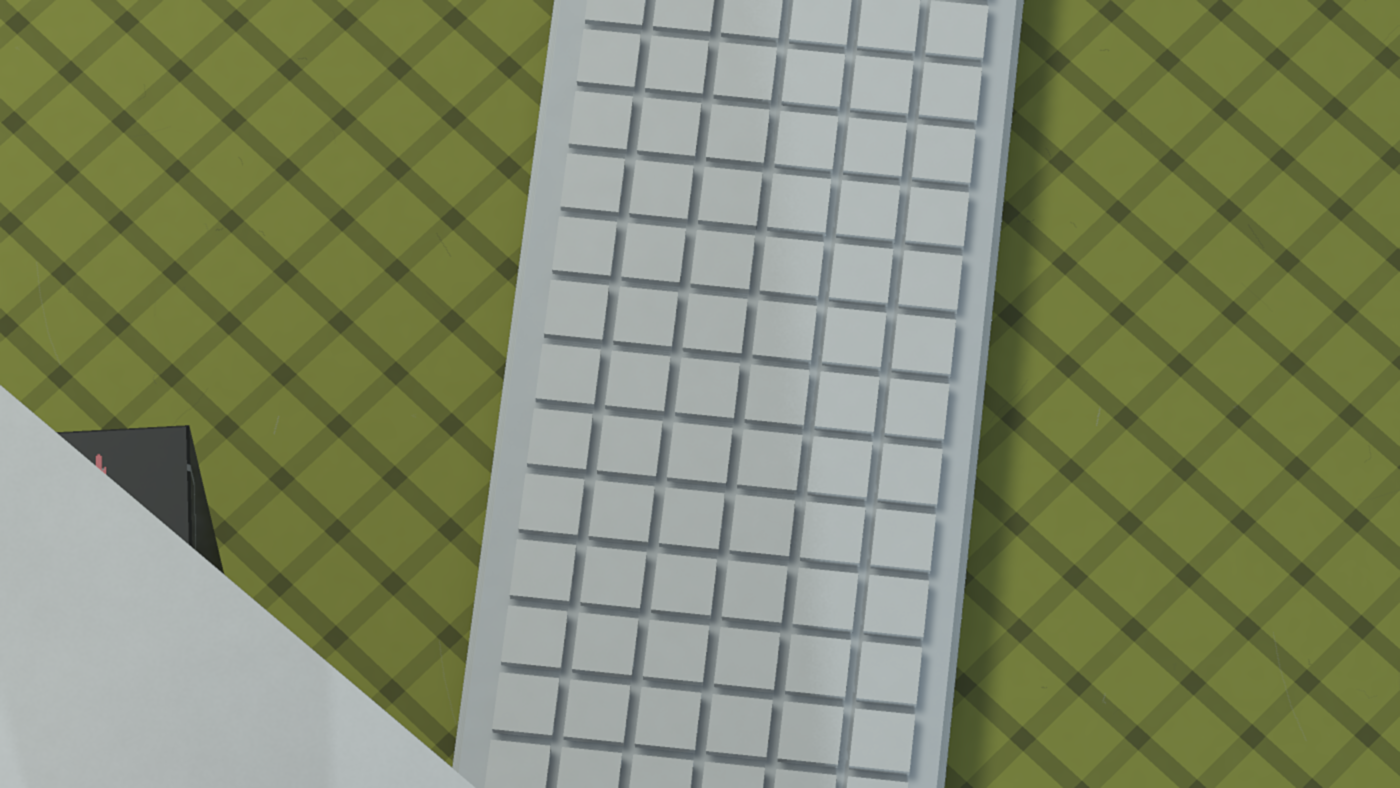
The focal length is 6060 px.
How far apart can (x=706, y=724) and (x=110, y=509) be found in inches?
24.64

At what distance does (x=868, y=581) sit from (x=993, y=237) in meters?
0.106

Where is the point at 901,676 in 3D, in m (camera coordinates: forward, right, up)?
(1.609, 0.054, -0.075)

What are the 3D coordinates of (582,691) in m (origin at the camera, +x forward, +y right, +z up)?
(1.609, -0.031, -0.079)

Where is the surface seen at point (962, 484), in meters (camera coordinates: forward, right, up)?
(1.633, 0.071, -0.024)

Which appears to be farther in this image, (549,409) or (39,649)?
(549,409)

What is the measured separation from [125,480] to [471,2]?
280mm

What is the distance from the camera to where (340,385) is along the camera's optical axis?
1662 millimetres

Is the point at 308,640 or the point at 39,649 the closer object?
the point at 39,649

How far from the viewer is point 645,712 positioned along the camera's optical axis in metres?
1.606

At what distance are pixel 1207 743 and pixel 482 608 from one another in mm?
197

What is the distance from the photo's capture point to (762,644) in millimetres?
1613

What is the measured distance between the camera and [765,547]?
162.3cm

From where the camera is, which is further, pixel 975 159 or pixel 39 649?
pixel 975 159

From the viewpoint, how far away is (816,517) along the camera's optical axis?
162.6cm

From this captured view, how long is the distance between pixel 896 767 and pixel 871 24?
0.217 meters

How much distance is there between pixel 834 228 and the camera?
166.1 cm

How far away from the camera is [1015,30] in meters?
1.684

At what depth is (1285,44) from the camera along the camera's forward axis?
1698 mm

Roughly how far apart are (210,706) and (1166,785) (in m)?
0.670

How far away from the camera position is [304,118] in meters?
1.692
